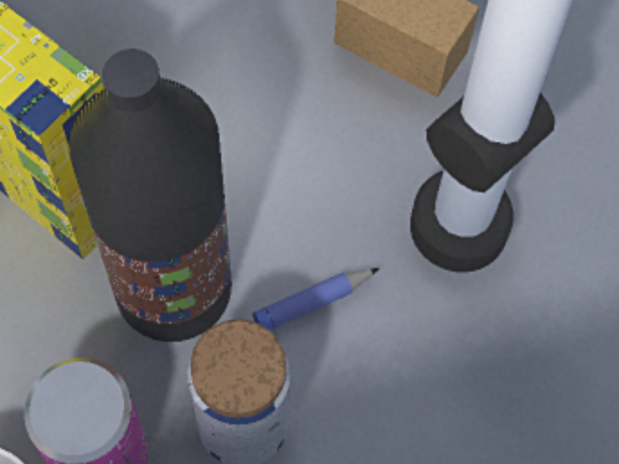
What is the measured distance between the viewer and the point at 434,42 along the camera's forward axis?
93.9 cm

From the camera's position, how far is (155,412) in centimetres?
88.9

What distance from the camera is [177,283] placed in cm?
80.6

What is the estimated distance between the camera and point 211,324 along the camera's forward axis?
35.84 inches

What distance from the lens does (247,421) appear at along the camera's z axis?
767mm

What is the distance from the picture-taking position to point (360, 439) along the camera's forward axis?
886 mm

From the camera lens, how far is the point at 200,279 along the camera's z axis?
821 mm

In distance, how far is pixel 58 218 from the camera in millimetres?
884
